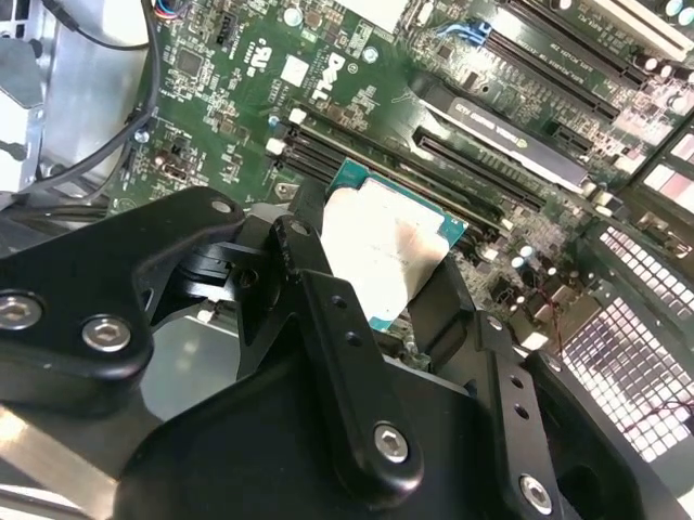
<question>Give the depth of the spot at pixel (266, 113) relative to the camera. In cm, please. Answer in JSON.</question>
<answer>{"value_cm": 24.8}</answer>
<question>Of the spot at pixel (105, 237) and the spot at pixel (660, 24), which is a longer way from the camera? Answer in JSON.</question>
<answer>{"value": "spot at pixel (660, 24)"}</answer>
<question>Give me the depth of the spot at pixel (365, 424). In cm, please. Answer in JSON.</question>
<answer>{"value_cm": 6.3}</answer>
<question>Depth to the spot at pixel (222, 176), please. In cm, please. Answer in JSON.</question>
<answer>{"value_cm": 26.7}</answer>
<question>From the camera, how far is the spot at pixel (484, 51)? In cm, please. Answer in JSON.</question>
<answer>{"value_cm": 22.9}</answer>
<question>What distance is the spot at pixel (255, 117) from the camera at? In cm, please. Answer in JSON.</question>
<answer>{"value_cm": 24.9}</answer>
